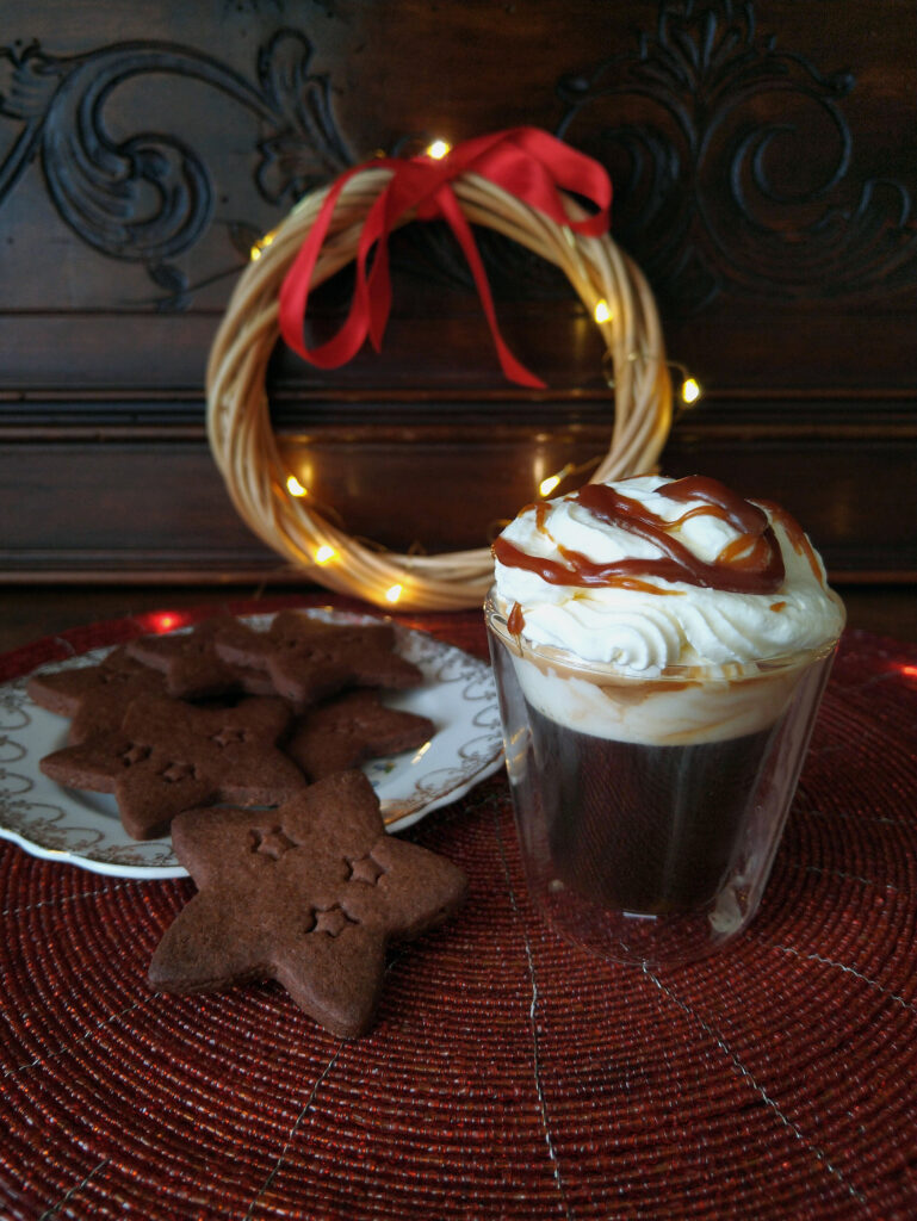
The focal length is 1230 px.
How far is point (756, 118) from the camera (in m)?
0.49
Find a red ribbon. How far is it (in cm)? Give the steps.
Pixel: (434, 200)
Edges: (280, 322), (582, 154)
Apparent span = √((582 - 280)² + (322 - 154)²) = 346 px
True span ≈ 12.9 cm
Distance from the camera = focal length × true span / apparent span = 1230 × 12.9 / 346 = 45.9 cm
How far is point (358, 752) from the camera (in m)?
0.37
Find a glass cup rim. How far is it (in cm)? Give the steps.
Pixel: (652, 675)
Edges: (489, 628), (828, 656)
Apparent span = √((828 - 489)² + (656 - 628)²) = 340 px
True span ≈ 7.6 cm
Distance from the camera = focal length × true span / apparent span = 1230 × 7.6 / 340 = 27.5 cm
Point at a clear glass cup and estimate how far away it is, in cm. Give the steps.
Pixel: (650, 789)
Edges: (493, 592), (723, 943)
Apparent span = √((723 - 493)² + (943 - 592)²) = 420 px
True span ≈ 10.4 cm
Distance from the camera = focal length × true span / apparent span = 1230 × 10.4 / 420 = 30.5 cm
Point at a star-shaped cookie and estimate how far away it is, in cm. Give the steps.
Pixel: (303, 902)
Edges: (166, 930), (462, 874)
Apparent span = √((462 - 166)² + (930 - 874)²) = 301 px
True span ≈ 7.1 cm
Distance from the camera = focal length × true span / apparent span = 1230 × 7.1 / 301 = 29.0 cm
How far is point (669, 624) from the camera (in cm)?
27.0
